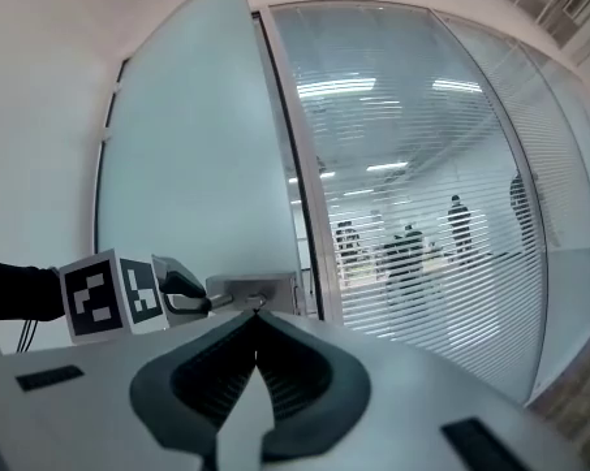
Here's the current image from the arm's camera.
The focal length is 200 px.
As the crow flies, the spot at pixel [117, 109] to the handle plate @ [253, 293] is 115.1 centimeters.
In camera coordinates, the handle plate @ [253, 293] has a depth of 31.0 centimeters.
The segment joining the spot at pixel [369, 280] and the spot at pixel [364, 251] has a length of 8.9 centimeters.
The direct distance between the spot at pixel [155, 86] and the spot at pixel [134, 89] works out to 15.8 centimeters.
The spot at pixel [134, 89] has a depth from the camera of 63.6 centimeters.
